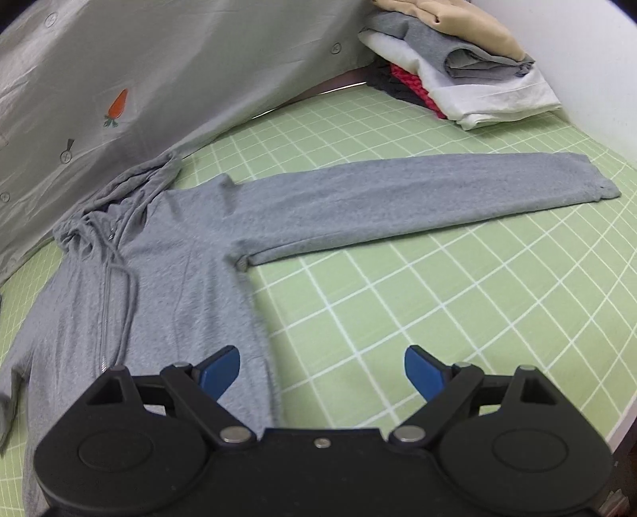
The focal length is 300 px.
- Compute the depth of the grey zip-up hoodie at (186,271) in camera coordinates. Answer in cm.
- Estimated at 27.7 cm.
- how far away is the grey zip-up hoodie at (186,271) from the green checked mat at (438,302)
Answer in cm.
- ~23.7 cm
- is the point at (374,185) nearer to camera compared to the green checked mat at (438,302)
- No
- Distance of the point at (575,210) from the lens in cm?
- Estimated at 25.1 cm.
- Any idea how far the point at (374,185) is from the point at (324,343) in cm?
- That's roughly 18.2 cm.
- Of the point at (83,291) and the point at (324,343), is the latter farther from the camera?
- No
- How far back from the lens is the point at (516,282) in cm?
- It's 21.7 cm away.
